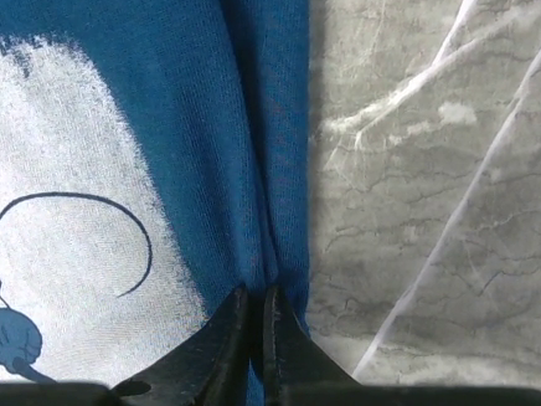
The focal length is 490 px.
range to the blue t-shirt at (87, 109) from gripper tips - 7.2 centimetres
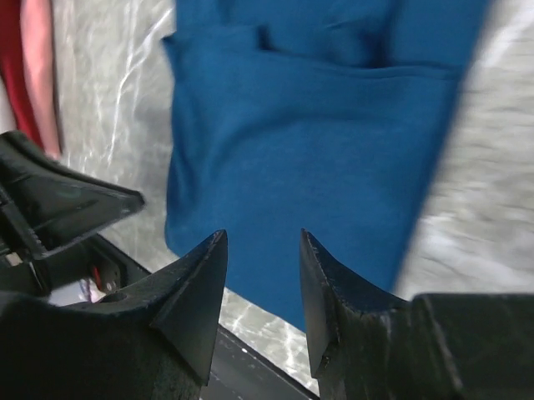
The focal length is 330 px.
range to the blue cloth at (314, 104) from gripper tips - 9.8 centimetres
